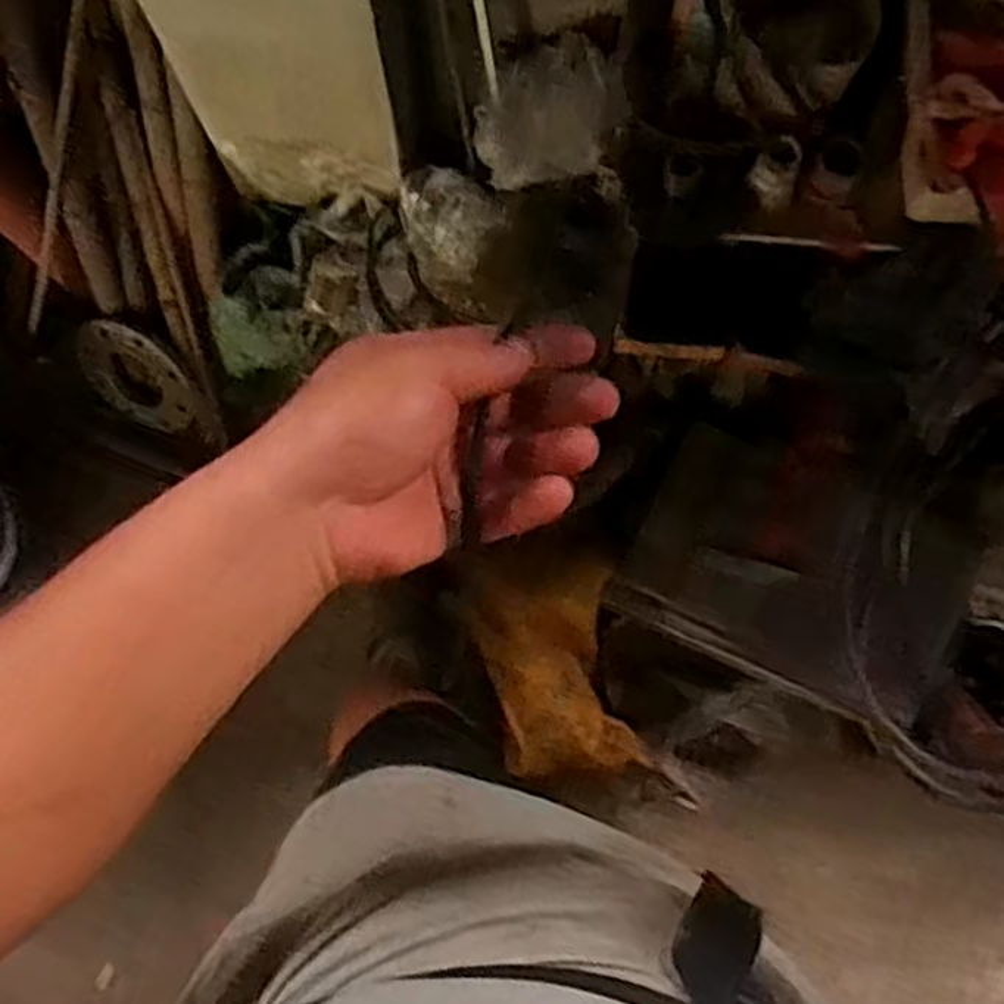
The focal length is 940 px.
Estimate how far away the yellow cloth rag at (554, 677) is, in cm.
138.0
